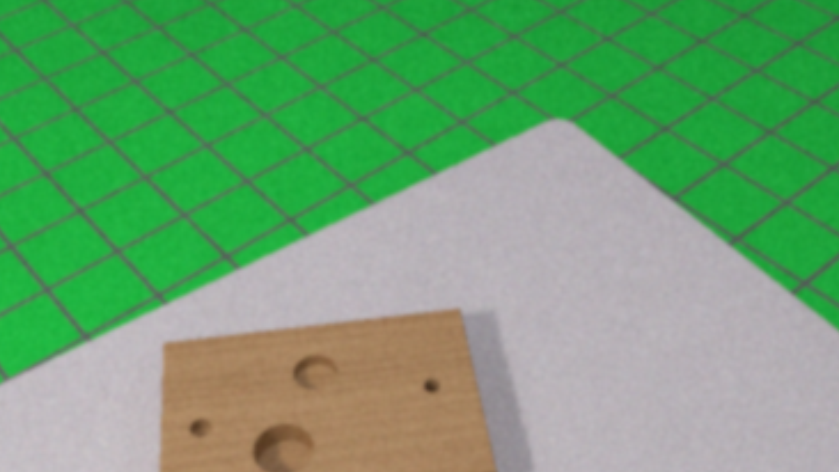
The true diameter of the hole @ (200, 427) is 0.7 cm.
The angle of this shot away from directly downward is 45 deg.
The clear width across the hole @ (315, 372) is 1.5 cm.
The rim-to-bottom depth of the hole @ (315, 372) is 0.5 cm.
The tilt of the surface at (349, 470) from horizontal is 0 deg.
